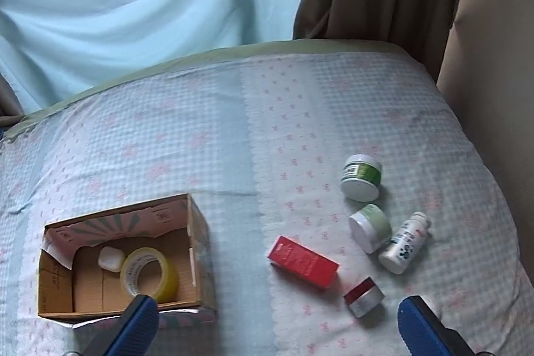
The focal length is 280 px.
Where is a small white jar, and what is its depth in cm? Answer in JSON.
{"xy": [361, 172], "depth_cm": 44.5}
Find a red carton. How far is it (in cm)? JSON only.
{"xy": [287, 254], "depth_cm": 42.7}
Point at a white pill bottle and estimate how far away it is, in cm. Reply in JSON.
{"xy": [410, 237], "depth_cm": 41.6}
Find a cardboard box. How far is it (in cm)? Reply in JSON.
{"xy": [76, 293], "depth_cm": 44.4}
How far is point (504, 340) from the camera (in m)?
0.350
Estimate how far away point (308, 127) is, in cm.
56.7
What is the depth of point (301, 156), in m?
0.539
